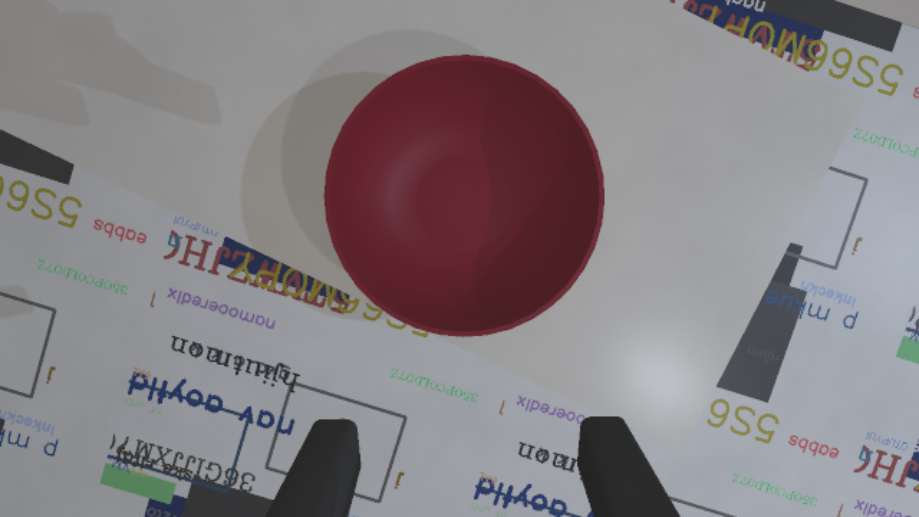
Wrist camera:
[request] Which direction along each gripper axis, and how far, to get the fingertips on the spot at pixel x=391, y=161? Use inches.
[reply] left: 1.8 inches, up: 1.1 inches and forward: 8.8 inches
[request] Using the camera on my hand, how far up or down is the bowl @ x=464, y=196 from where I point? Use inches.
[reply] up: 0.2 inches
[request] Am I, at my fingertips, closer than 20 inches to the spot at pixel x=303, y=313?
[reply] yes
[request] Side offset from my fingertips to the spot at pixel x=898, y=217? Use inches.
[reply] right: 11.4 inches
[request] How far should the end effector advance along its axis to be level with the bowl @ x=464, y=196? Use inches.
[reply] roughly 8.9 inches
[request] Tell me how far into the scene the spot at pixel x=898, y=217 sits, measured from the camera. Use inches.
[reply] roughly 12.8 inches
